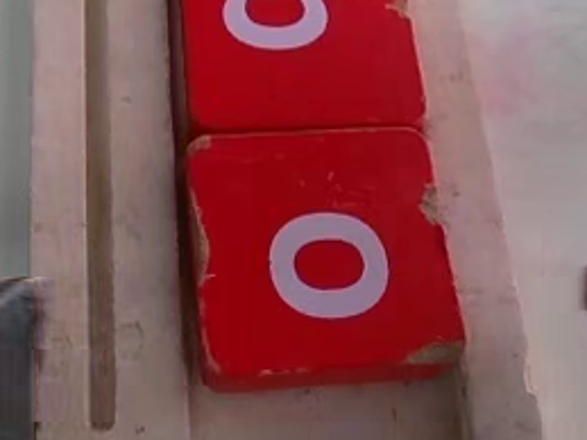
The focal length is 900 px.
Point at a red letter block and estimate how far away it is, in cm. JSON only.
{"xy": [325, 280], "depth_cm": 10.4}
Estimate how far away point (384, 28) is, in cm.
12.1
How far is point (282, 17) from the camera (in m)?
0.119
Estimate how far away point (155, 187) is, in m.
0.117
